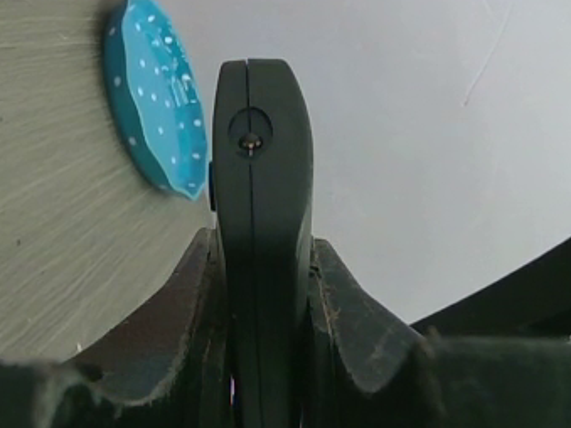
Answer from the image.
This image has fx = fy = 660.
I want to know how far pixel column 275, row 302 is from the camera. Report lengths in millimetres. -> 98
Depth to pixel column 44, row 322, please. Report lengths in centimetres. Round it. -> 38
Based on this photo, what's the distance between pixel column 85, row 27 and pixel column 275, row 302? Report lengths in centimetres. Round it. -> 48
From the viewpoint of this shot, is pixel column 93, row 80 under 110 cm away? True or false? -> true
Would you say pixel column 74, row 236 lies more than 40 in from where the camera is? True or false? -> false
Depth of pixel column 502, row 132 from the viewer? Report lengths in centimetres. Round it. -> 75
